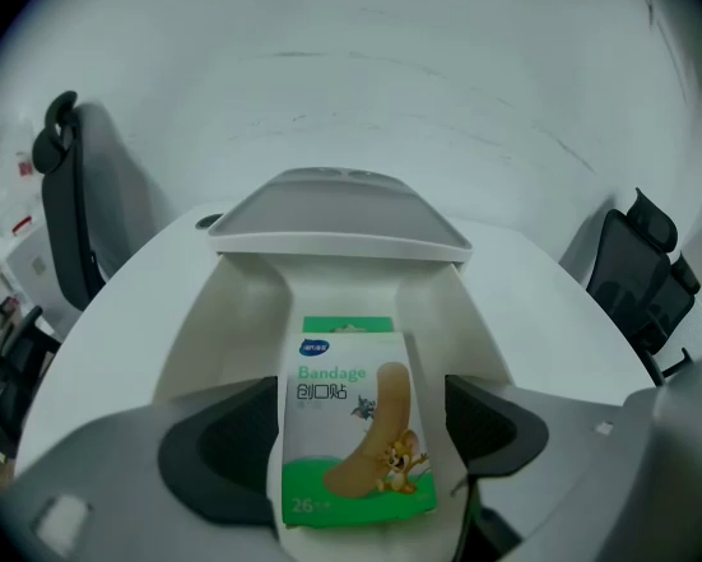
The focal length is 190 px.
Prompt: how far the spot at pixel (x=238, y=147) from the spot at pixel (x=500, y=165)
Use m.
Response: Around 0.628 m

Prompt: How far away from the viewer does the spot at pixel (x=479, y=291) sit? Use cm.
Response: Around 23.7 cm

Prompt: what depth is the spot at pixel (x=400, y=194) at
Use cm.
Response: Around 23.3 cm

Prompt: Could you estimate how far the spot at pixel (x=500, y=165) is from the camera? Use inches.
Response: Around 14.7 in

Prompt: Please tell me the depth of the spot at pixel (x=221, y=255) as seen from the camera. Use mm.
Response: Around 122 mm

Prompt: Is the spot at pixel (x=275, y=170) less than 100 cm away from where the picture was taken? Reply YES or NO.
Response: YES

